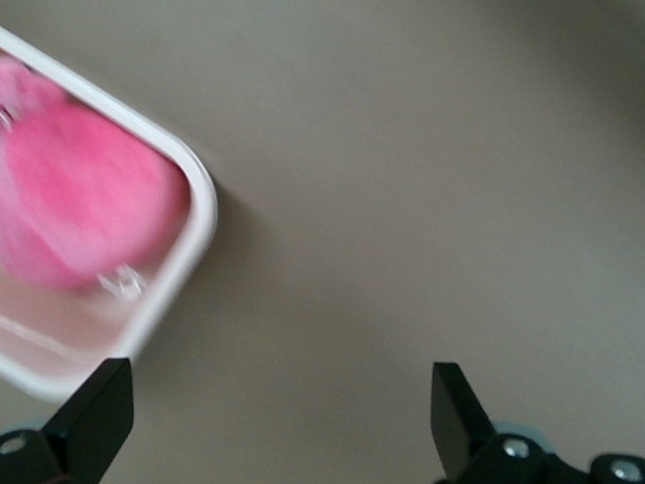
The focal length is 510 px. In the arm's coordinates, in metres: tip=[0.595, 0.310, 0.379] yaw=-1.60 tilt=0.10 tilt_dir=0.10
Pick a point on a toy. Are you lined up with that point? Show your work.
Toy: at (78, 199)
Where the gripper would land: (313, 239)
Offset right in the image ≈ -0.183 m
Offset up in the image ≈ 0.051 m
Image right, in the arm's axes = (cos(yaw), sin(yaw)) = (cos(-1.60), sin(-1.60)) = (-0.029, -1.000)
Image up, in the arm's axes = (-sin(yaw), cos(yaw)) = (1.000, -0.029)
Move = offset right · image right + offset up · image up = -0.183 · (-0.029, -1.000) + 0.051 · (1.000, -0.029) = (0.056, 0.182) m
New position = tip + move = (0.595, 0.310) + (0.056, 0.182) = (0.651, 0.492) m
Length of the move = √(0.056² + 0.182²) = 0.190 m
Lined up (within 0.02 m)? 0.190 ≥ 0.02, so no
